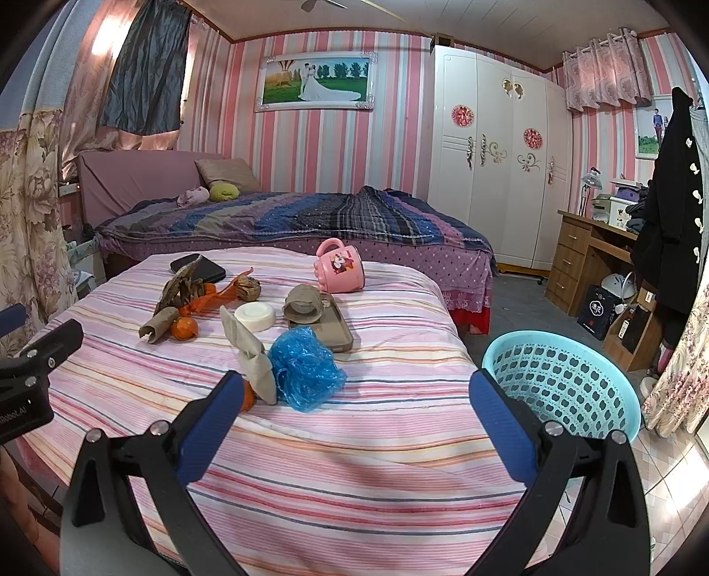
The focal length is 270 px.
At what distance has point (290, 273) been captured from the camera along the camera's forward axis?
0.520 meters

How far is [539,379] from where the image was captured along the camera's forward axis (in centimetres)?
36.2

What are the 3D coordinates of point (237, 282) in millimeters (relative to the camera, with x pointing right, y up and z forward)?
(-185, 14, 403)

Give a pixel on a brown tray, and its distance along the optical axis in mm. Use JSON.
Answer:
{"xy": [328, 328], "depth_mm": 360}

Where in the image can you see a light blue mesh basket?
(563, 381)

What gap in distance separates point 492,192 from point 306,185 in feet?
6.291

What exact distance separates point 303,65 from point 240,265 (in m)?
2.998

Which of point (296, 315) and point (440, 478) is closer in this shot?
point (440, 478)

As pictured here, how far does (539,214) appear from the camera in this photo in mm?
2155

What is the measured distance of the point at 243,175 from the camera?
2558mm

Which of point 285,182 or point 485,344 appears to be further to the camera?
point 285,182

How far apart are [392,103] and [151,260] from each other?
2.819 metres

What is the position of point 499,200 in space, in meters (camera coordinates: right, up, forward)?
(1.329, 0.836, 2.165)

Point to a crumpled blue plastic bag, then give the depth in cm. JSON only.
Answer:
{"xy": [306, 368], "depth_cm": 23.9}

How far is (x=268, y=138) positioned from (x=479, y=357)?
2.927m

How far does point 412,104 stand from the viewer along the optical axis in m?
2.393

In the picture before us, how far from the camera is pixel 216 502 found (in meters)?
0.131

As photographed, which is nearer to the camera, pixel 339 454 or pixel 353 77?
pixel 339 454

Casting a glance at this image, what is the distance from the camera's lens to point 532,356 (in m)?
0.358

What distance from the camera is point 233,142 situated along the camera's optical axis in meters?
2.621
